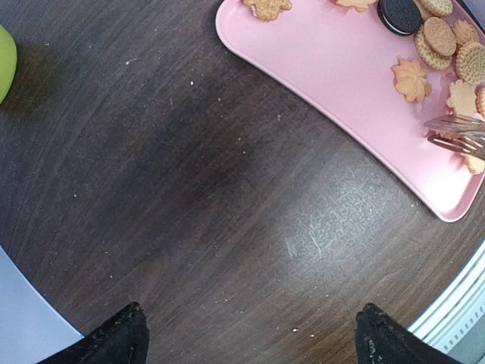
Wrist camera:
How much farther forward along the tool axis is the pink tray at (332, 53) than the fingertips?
about 0.154 m
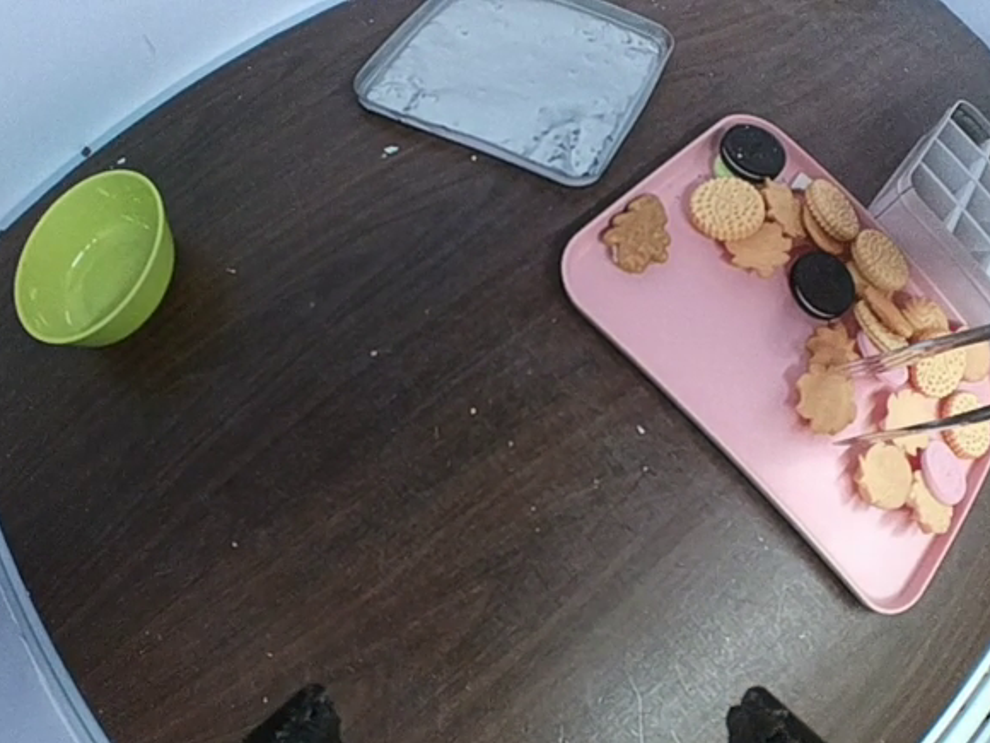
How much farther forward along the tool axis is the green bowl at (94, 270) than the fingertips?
about 0.239 m
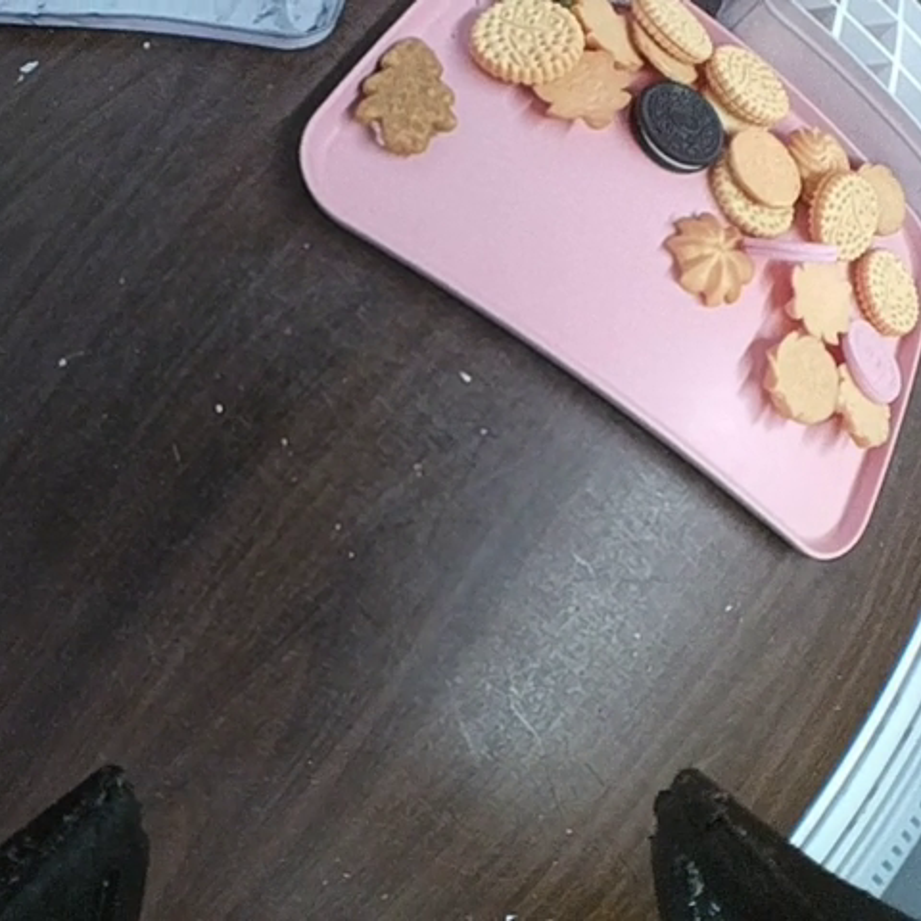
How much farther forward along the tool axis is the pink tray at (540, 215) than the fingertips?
about 0.202 m
